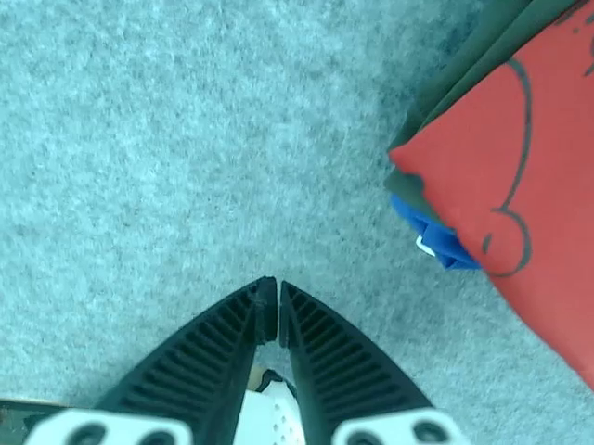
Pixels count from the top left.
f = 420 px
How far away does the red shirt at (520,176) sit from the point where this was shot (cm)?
14.3 cm, roughly.
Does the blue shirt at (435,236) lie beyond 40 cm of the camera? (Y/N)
N
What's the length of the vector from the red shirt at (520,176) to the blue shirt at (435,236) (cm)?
~5.2 cm
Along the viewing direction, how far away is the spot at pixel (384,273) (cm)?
About 23.4 cm.
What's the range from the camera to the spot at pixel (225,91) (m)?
That's 0.195 m.
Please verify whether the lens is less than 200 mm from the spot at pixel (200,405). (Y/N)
Y
